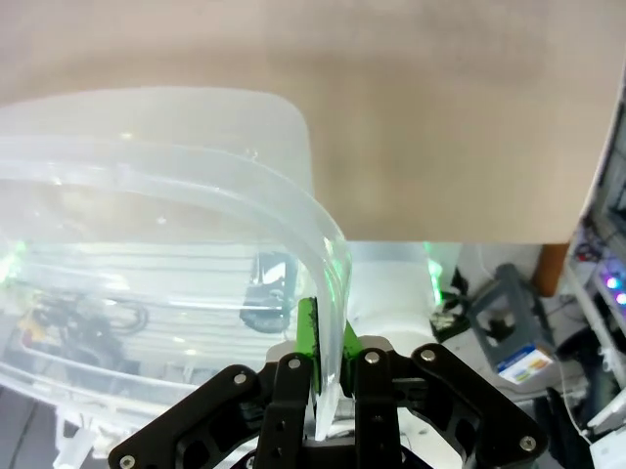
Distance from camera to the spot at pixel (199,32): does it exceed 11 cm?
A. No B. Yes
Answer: B
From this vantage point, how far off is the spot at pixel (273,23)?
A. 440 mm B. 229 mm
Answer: B
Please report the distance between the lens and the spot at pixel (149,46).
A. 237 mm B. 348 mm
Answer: A
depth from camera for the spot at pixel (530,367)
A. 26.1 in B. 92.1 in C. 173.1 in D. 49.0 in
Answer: D
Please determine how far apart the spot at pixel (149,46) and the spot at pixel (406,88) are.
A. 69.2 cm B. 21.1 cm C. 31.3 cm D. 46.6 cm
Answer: B
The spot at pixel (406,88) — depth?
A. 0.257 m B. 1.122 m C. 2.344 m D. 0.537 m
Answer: A
